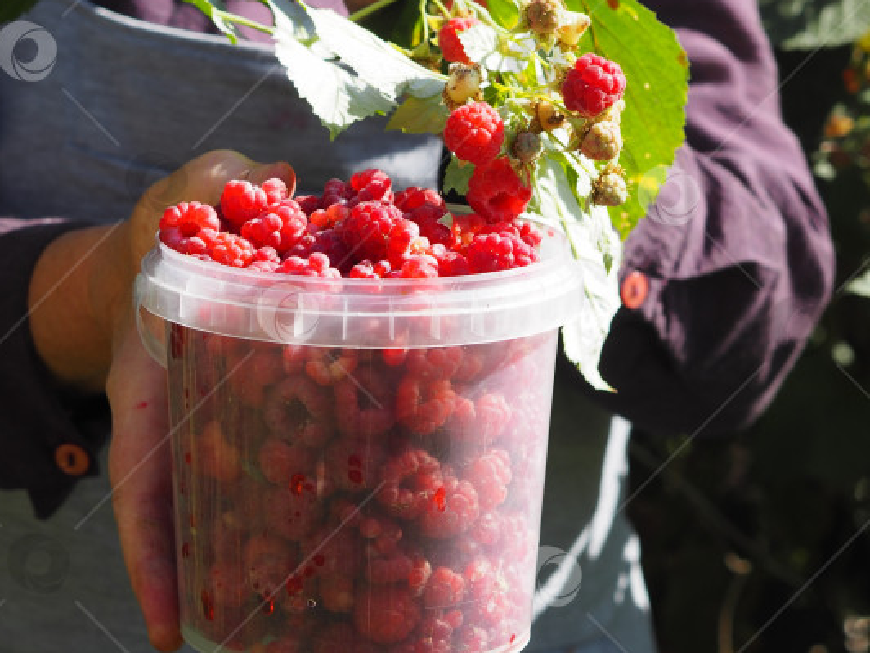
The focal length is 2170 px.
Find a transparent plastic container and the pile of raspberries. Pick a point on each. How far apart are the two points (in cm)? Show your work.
Transparent plastic container: at (358, 462), depth ≈ 63.0 cm
Pile of raspberries: at (355, 231), depth ≈ 63.4 cm
Gap in the image plane ≈ 6.7 cm
Depth gap = 63.4 - 63.0 = 0.4 cm
Distance = √(gap in the image plane² + depth gap²) = √(6.7² + 0.4²) = 6.7 cm
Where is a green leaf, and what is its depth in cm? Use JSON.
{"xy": [643, 79], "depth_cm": 72.9}
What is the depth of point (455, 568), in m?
0.644
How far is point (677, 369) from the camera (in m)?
0.853
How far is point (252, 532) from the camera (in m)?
0.646
